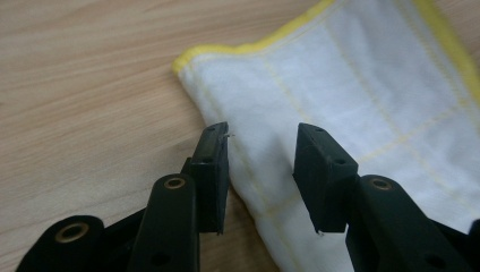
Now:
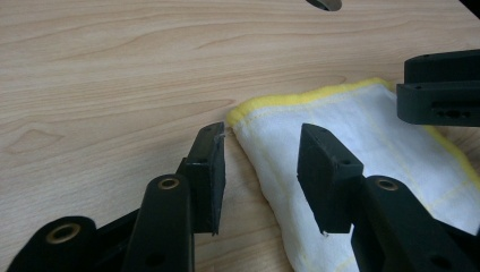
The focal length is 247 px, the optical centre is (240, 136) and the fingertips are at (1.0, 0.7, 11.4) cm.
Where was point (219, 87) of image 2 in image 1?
[166, 45]
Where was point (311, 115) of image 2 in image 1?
[263, 59]
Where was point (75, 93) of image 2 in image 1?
[17, 64]
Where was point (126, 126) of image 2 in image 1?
[68, 89]
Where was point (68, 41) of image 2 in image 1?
[11, 17]
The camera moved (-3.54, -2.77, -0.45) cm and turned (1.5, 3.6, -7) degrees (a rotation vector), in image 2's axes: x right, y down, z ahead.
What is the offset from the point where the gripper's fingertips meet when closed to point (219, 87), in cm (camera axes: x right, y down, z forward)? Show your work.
Match in image 1: (166, 45)
Lens distortion: small
With the camera's turn undone = (166, 45) rotated by (-1.5, -3.6, 7) degrees = (161, 41)
Disparity in x = 161 - 219 = -58 px
Pixels from centre = 161 - 240 = -79 px
Depth = (focal length * move right - pixels from centre * move ahead) / disparity = (247 * (-3.54) - (-79) * (-0.45)) / (-58) = (-874.38 - 35.55) / (-58) = -909.93 / (-58) = 15.7 cm
Right of the camera = (x - centre x) * depth / focal length = (219 - 240) * 15.7 / 247 = -1.3 cm
Down from the camera = (y - centre y) * depth / focal length = (87 - 136) * 15.7 / 247 = -3.1 cm
From the fingertips = (right, down, depth) - fingertips = (-1.3, -3.1, 15.7) - (1.0, 0.7, 11.4) = (-2.3, -3.8, 4.3) cm
Would closing now pinch that exact spot? no
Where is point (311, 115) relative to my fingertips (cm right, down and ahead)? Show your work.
Match in image 1: (263, 59)
Lens distortion: small
With the camera's turn undone = (263, 59) rotated by (-1.5, -3.6, 7) degrees = (256, 69)
Disparity in x = 256 - 311 = -55 px
Pixels from centre = 256 - 240 = 16 px
Depth = (focal length * move right - pixels from centre * move ahead) / disparity = (247 * (-3.54) - 16 * (-0.45)) / (-55) = (-874.38 - (-7.2)) / (-55) = -867.18 / (-55) = 15.8 cm
Right of the camera = (x - centre x) * depth / focal length = (311 - 240) * 15.8 / 247 = 4.5 cm
Down from the camera = (y - centre y) * depth / focal length = (115 - 136) * 15.8 / 247 = -1.3 cm
From the fingertips = (right, down, depth) - fingertips = (4.5, -1.3, 15.8) - (1.0, 0.7, 11.4) = (3.5, -2.0, 4.4) cm
Would closing now pinch that exact spot? no
